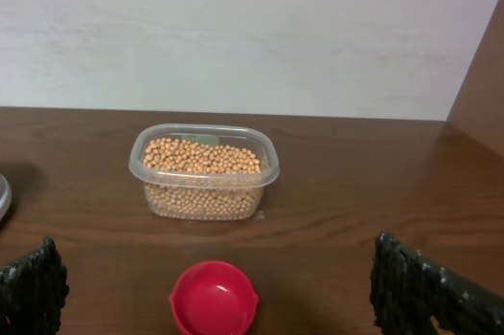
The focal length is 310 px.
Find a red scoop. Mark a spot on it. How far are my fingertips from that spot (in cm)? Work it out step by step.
Where the fingertips would meet: at (211, 275), depth: about 9.5 cm
Red scoop: at (214, 298), depth: about 25.2 cm
Ahead = object depth - fingertip depth = 25.2 - 9.5 = 15.7 cm
Right of the fingertips: about 0.2 cm
Down from the fingertips: about 7.6 cm
Distance = sqrt(ahead^2 + right^2 + down^2) = sqrt(15.7^2 + 0.2^2 + 7.6^2) = 17.4 cm
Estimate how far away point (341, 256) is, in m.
0.318
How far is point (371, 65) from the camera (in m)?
0.598
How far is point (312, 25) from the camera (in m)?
0.552
